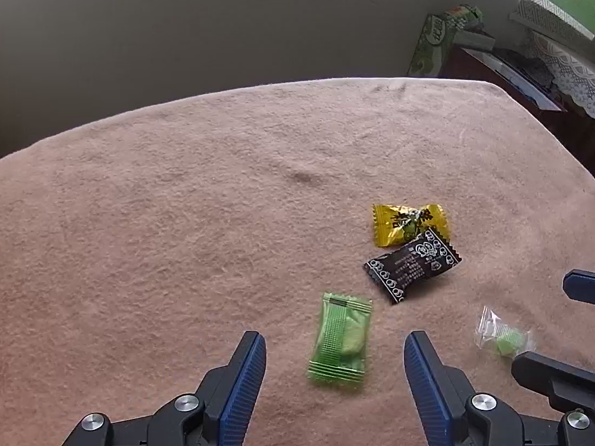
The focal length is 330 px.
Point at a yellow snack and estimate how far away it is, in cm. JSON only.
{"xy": [397, 223], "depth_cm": 19.8}
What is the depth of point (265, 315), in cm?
15.4
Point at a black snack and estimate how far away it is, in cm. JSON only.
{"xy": [424, 257], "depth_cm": 18.0}
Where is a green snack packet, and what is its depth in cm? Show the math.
Position in the image: (337, 360)
Edges: (317, 336), (366, 344)
Size in pixels = sqrt((366 - 317)**2 + (344 - 336)**2) = 50 px
Real size ~ 2.3 cm
Depth = focal length * real size / size in pixels = 330 * 2.3 / 50 = 15.2 cm
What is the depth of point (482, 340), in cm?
16.4
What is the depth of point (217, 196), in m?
0.190
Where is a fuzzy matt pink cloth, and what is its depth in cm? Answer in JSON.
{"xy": [147, 236], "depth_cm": 16.4}
